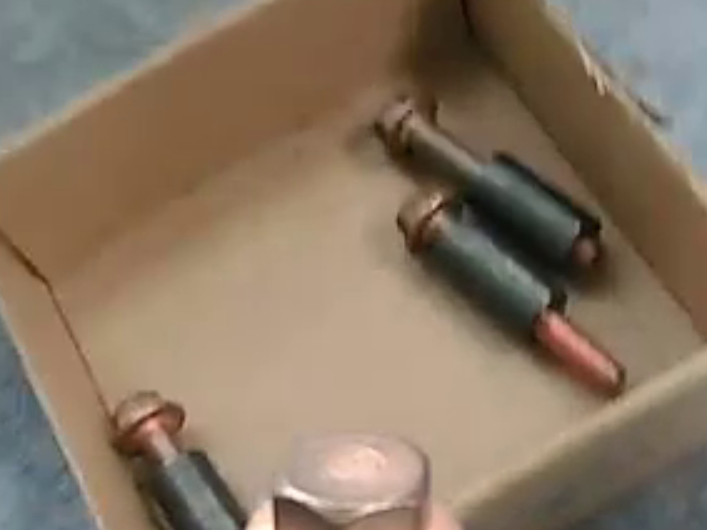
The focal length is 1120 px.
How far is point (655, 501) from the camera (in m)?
0.28
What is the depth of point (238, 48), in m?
0.31
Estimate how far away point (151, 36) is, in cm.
37.1
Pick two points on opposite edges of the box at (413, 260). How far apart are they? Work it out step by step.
Actual span: about 15.9 cm
Edges: (68, 457), (652, 124)
Span in the image = sqrt((652 - 68)^2 + (457 - 124)^2) = 672 px
